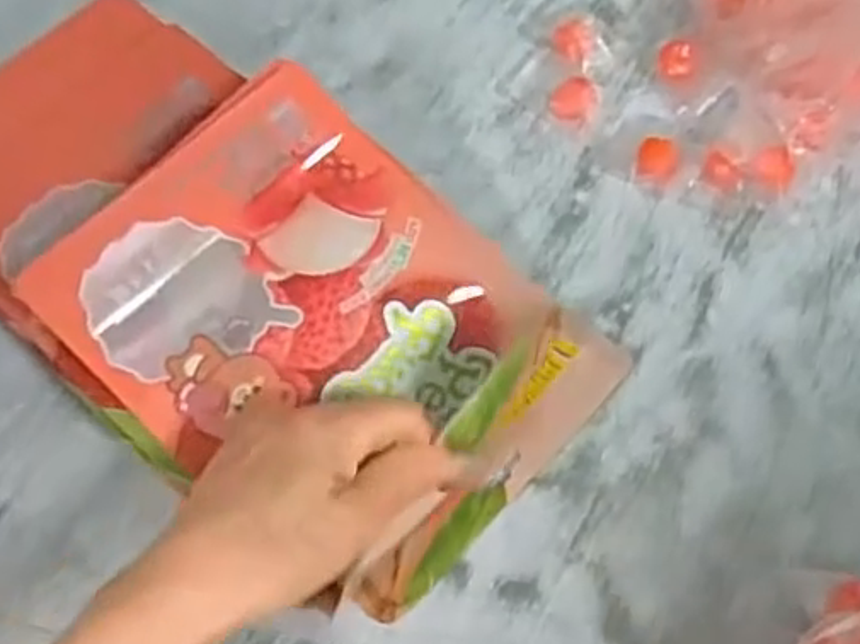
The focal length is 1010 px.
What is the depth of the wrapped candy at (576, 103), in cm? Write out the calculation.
Edge pixels: (575, 75), (575, 125)
Real size ~ 2.5 cm
Size in pixels = 125 - 75 = 50 px
Distance = focal length * real size / size in pixels = 1010 * 2.5 / 50 = 50.5 cm
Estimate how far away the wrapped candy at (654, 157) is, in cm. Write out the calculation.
Edge pixels: (657, 136), (657, 185)
Real size ~ 2.3 cm
Size in pixels = 185 - 136 = 49 px
Distance = focal length * real size / size in pixels = 1010 * 2.3 / 49 = 47.4 cm
